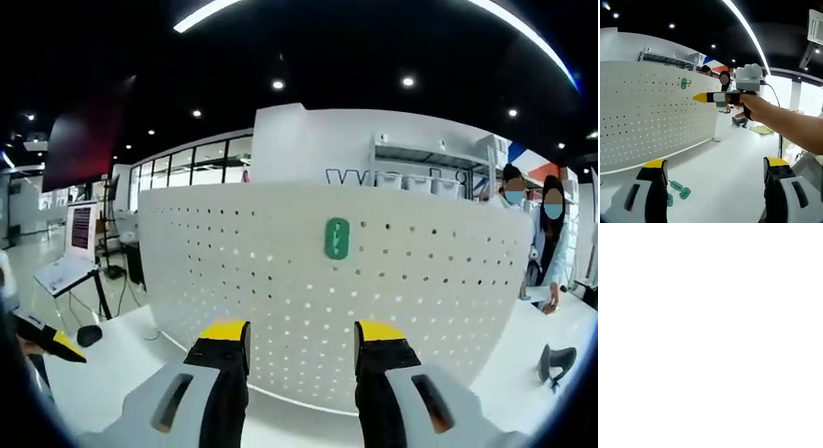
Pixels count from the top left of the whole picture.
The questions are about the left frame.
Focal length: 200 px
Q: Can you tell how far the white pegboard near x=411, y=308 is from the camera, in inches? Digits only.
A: 7.3
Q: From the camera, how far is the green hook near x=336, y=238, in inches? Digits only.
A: 8.0
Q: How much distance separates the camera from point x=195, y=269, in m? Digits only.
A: 0.283
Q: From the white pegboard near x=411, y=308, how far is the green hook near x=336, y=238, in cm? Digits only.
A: 11.9
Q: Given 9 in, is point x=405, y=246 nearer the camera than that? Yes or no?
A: Yes.
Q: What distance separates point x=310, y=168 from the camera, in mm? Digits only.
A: 2606
